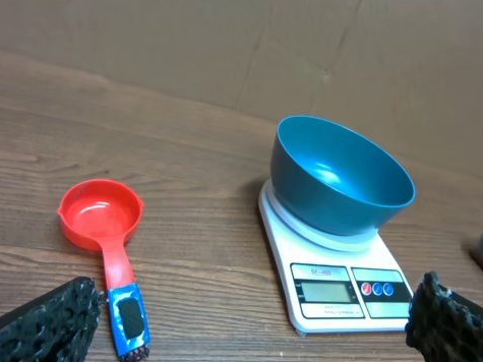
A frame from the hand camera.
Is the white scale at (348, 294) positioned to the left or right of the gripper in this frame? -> right
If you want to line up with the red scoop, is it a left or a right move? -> left
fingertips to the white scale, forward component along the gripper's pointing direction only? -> 16.7 centimeters
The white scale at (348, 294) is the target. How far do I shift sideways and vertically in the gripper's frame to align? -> 8.5 centimeters to the right, 16.7 centimeters down
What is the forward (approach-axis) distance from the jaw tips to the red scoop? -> 18.4 centimeters
